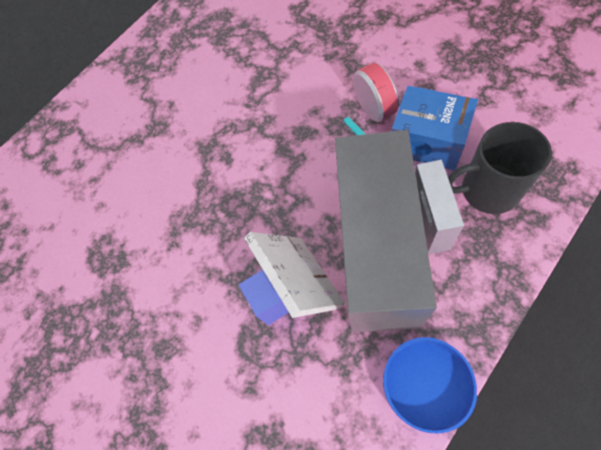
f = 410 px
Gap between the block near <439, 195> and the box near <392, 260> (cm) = 1.2
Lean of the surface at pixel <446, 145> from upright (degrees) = 1
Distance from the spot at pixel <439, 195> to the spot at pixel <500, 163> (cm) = 15.9
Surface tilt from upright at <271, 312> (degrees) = 1
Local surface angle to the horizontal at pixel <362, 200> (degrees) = 0
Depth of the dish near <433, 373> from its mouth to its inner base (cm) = 2.7
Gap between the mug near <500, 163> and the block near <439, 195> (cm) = 0.6
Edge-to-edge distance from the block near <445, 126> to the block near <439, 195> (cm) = 4.4
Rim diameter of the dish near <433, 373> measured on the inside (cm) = 9.9
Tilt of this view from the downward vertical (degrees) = 24
